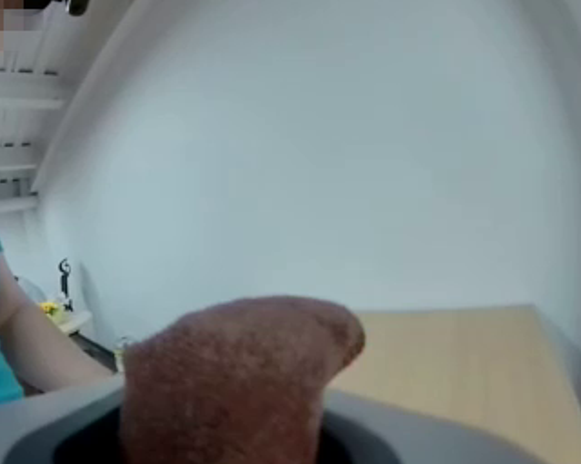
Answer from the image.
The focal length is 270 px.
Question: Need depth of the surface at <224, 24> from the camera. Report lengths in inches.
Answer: 41.2 inches.

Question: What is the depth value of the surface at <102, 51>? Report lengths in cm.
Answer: 135.4 centimetres.

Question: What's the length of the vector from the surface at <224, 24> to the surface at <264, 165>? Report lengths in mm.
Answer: 679 millimetres.

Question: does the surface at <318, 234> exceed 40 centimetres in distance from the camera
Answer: Yes.

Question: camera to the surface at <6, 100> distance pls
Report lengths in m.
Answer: 1.339 metres.

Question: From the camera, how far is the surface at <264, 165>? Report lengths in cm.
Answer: 109.1 centimetres.

